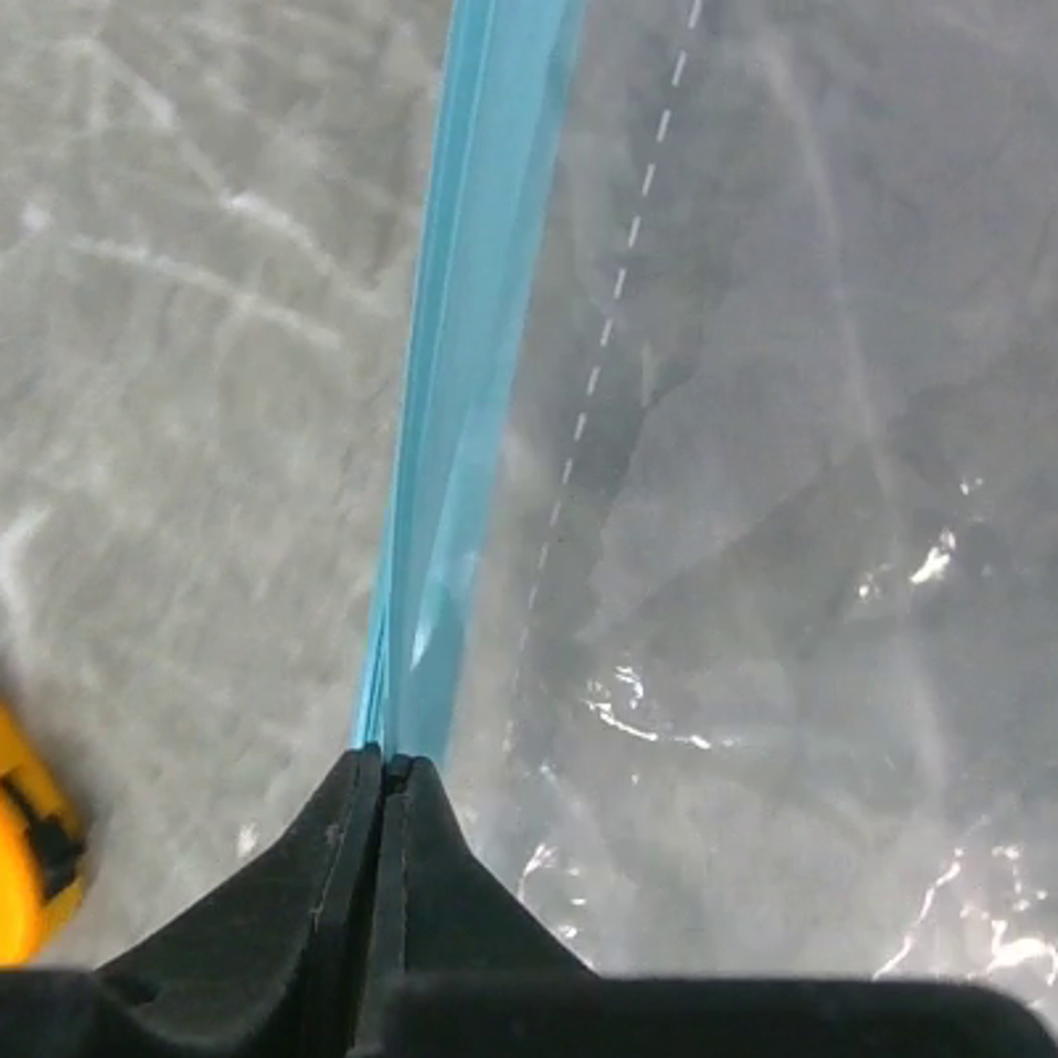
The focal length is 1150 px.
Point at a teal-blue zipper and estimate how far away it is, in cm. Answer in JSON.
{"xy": [466, 345], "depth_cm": 18.9}
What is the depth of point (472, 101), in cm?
17.8
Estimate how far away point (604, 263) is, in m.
0.180
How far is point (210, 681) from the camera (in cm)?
22.6
